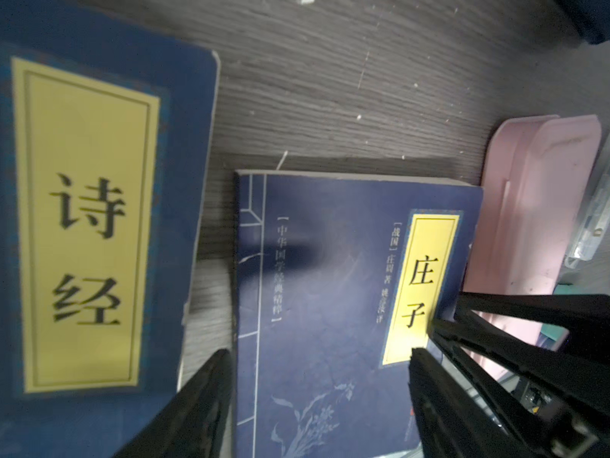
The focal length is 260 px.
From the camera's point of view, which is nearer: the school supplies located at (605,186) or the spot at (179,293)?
spot at (179,293)
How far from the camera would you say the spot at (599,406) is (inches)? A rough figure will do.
4
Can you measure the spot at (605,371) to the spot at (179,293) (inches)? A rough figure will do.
6
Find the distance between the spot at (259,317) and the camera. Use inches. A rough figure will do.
4
